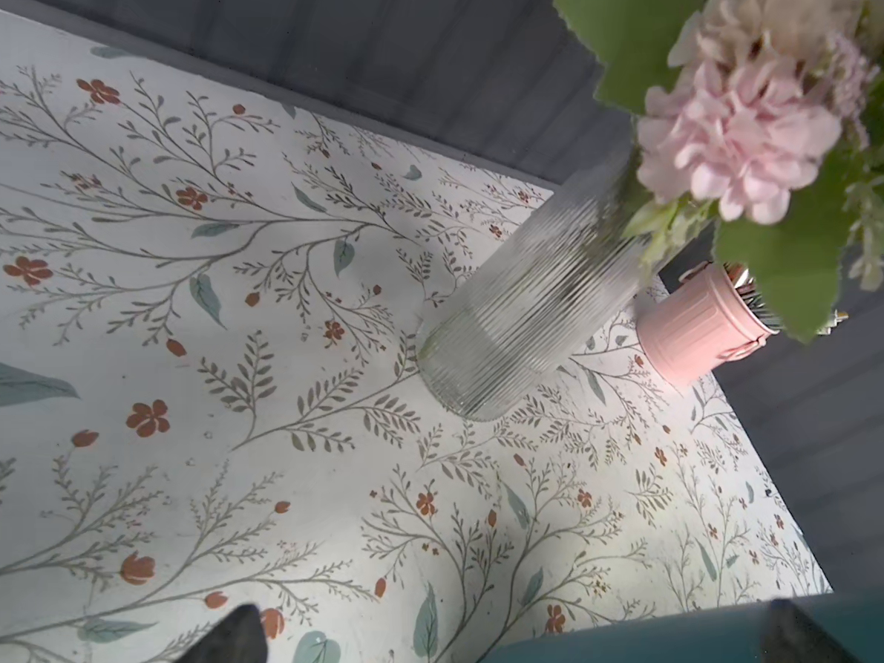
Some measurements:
- Camera-to-red bloom @ (32, 271) range?
- 22.1 centimeters.
- Could you tell me the width of the pink cup?
- 10.9 centimeters.
